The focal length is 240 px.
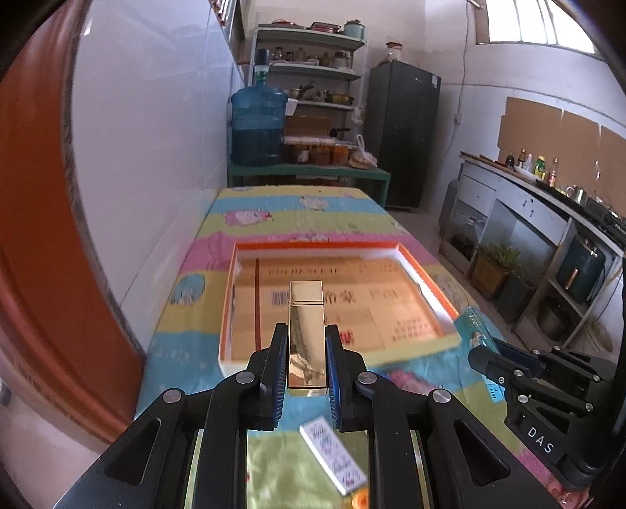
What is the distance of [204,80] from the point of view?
1.373 ft

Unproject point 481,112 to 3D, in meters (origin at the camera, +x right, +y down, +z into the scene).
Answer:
(1.498, -1.362, 1.348)

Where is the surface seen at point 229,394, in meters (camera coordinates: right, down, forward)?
(-0.024, 0.038, 0.063)

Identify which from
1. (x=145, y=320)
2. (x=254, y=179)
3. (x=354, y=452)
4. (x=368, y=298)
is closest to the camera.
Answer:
(x=354, y=452)

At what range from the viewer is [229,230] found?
0.494 m

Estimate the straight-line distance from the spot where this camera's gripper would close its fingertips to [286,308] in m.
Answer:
0.182

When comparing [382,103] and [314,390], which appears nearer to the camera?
[314,390]

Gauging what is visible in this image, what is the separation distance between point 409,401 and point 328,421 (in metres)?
0.168

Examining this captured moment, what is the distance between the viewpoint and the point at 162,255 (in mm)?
307

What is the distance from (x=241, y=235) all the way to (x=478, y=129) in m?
2.224

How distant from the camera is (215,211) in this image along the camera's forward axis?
22.97 inches

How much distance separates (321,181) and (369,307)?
157.2cm

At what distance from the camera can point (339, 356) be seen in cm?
8.7

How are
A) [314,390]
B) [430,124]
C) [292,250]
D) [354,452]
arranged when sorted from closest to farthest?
[314,390] → [354,452] → [292,250] → [430,124]

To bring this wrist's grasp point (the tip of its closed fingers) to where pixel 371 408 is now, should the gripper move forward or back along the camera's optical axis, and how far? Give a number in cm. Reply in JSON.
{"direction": "back", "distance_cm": 6.7}

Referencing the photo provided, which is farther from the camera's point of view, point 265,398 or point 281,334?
point 281,334

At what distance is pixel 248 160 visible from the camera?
3.351 feet

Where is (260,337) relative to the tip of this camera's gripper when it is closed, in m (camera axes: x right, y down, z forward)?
(-0.056, 0.045, 0.142)

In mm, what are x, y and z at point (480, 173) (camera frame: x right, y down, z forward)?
(1040, -579, 1098)

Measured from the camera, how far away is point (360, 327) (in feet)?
0.979

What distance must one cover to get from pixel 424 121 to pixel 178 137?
2241mm

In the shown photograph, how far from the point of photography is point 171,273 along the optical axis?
1.101ft

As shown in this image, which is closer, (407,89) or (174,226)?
(174,226)

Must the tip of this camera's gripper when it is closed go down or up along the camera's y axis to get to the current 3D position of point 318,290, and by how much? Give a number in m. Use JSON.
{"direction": "up", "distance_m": 0.023}

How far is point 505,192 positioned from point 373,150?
1322mm

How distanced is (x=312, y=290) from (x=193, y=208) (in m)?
0.448

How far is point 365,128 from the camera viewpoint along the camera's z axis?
6.609ft
